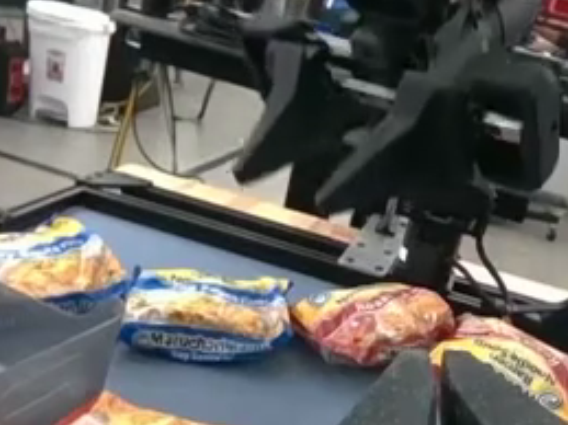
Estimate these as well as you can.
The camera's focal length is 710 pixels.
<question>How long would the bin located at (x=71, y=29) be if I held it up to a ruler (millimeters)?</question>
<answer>Around 600 mm</answer>
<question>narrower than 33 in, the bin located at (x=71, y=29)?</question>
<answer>Yes</answer>
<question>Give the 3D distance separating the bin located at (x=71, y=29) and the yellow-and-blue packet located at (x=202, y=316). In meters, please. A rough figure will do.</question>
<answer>Around 3.66 m</answer>
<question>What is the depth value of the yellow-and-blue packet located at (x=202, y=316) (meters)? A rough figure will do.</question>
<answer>Around 0.52 m</answer>
